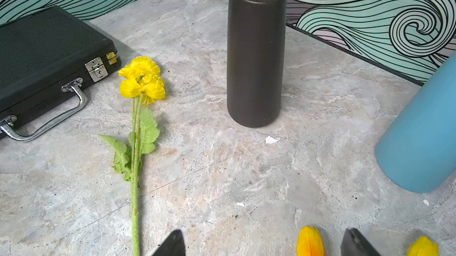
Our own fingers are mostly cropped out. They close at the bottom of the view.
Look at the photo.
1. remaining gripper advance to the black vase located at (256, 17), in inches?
Close to 9.7 inches.
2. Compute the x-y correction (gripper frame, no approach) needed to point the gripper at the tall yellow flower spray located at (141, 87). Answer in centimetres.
It's 21.1 centimetres left and 7.6 centimetres down.
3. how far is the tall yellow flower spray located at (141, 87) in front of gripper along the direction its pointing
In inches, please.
About 13.0 inches.
